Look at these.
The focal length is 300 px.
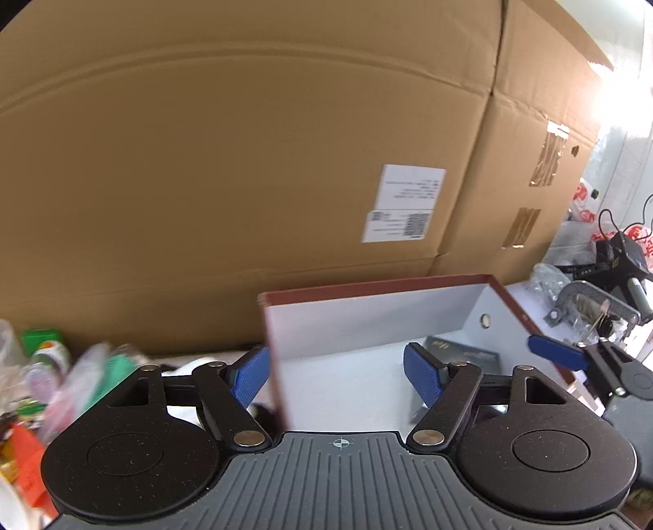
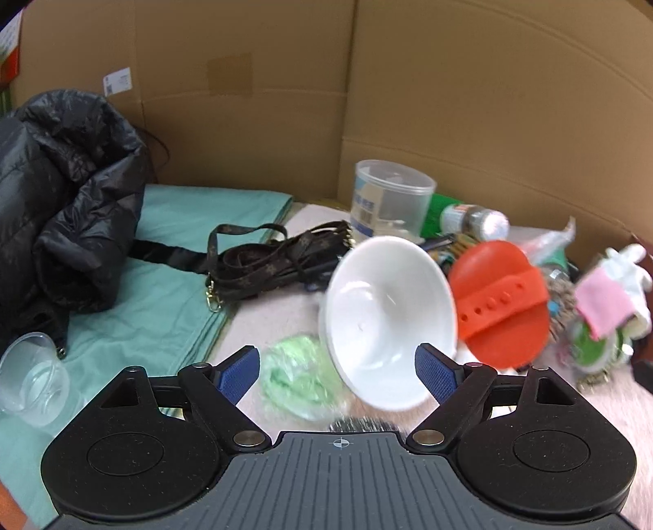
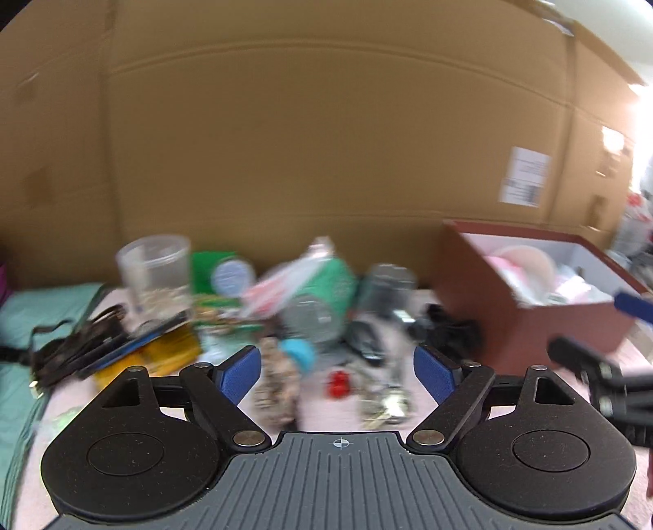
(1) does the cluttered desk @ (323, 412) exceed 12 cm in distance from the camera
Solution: yes
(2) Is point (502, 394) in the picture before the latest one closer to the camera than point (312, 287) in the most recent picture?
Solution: yes
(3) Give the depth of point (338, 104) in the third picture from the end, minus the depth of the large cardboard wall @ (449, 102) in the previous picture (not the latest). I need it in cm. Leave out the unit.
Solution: -8.3
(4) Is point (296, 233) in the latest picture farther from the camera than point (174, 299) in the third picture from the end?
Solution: yes
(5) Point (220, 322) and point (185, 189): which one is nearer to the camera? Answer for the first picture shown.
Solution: point (185, 189)
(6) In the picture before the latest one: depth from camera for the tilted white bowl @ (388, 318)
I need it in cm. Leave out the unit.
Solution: 23.5
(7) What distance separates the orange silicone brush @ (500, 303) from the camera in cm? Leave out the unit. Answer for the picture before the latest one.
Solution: 22.5
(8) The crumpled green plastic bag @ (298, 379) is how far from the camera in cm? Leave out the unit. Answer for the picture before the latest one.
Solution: 19.2
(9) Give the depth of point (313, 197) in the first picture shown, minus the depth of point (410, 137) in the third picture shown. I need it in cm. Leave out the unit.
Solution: -7.1
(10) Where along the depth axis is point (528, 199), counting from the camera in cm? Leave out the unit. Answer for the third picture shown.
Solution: 41.1
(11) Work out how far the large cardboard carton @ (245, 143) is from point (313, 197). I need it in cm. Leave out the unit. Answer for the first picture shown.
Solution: 8.1
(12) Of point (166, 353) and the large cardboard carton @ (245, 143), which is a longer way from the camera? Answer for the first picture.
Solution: point (166, 353)
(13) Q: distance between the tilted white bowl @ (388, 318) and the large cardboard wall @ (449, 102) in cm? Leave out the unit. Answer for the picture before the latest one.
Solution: 26.6
